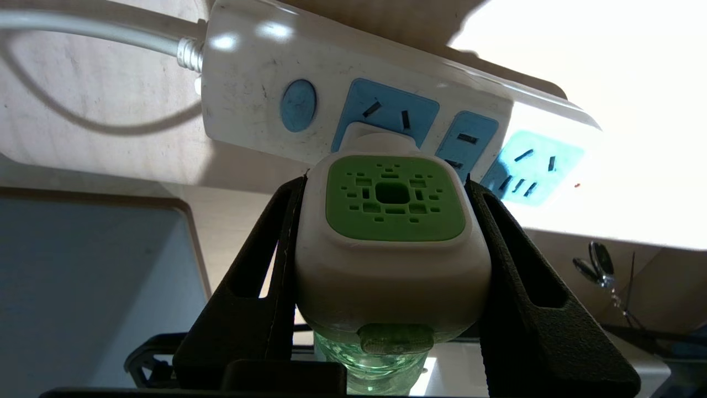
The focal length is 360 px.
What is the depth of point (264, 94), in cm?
13.5
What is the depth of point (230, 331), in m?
0.070
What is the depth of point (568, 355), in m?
0.065
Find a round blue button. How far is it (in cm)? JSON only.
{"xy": [298, 104], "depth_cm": 13.6}
